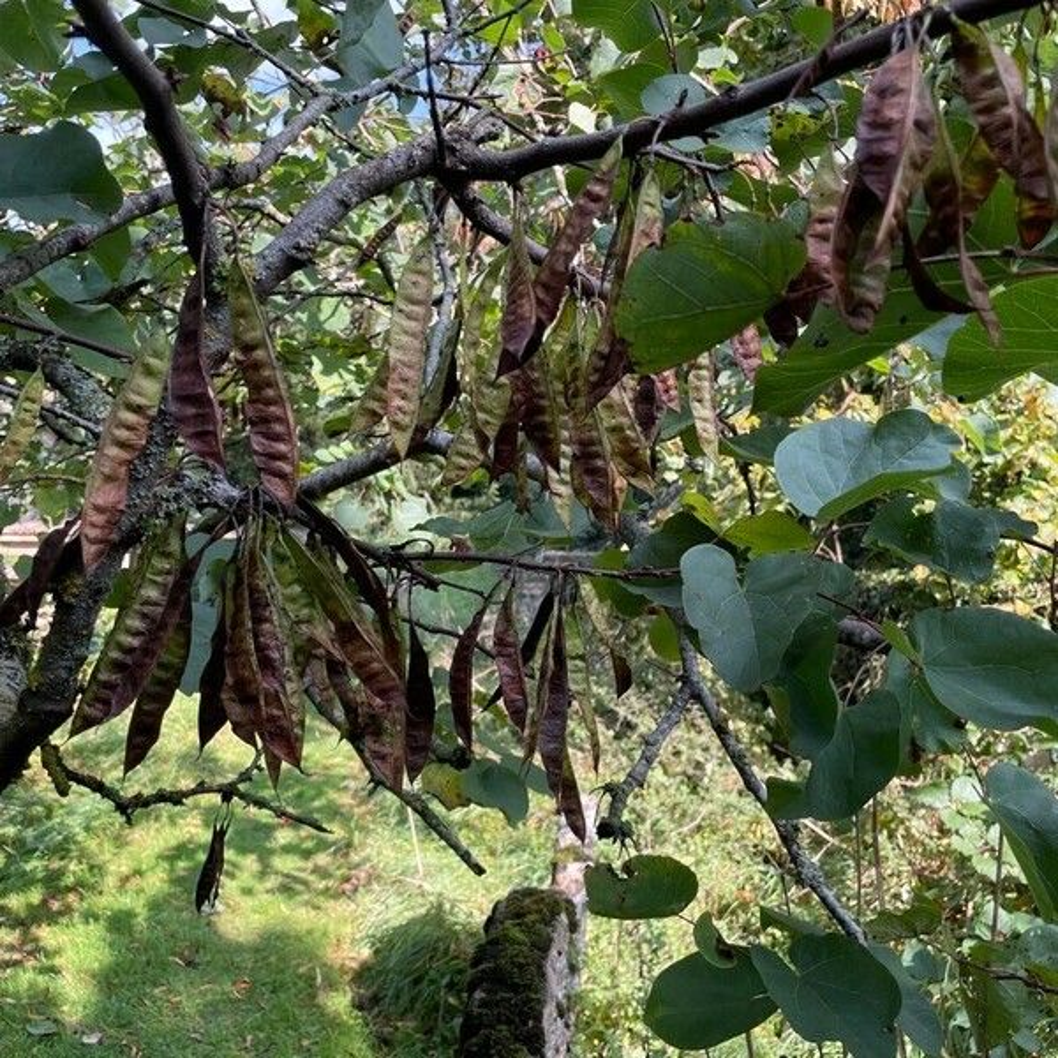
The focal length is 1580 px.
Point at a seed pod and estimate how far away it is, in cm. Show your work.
Position in the image: (263, 392)
Edge pixels: (237, 260), (288, 510)
Apparent size = √((288 − 237)² + (510 − 260)²) = 255 px
Physical size ≈ 8.9 cm
Distance = focal length × physical size / apparent size = 1580 × 8.9 / 255 = 55.1 cm
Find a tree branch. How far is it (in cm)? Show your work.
Position in the image: (760, 794)
Edge pixels: (679, 639), (863, 942)
Apparent size = √((863 − 679)² + (942 − 639)²) = 354 px
Physical size ≈ 15.0 cm
Distance = focal length × physical size / apparent size = 1580 × 15.0 / 354 = 66.9 cm
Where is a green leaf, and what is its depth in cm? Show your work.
Position in the image: (861, 461)
Edge pixels: (778, 478), (958, 436)
Apparent size = √((958 − 778)² + (478 − 436)²) = 185 px
Physical size ≈ 6.8 cm
Distance = focal length × physical size / apparent size = 1580 × 6.8 / 185 = 58.1 cm
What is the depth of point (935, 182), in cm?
44.2
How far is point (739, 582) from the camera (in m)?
0.576
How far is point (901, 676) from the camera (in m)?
0.599
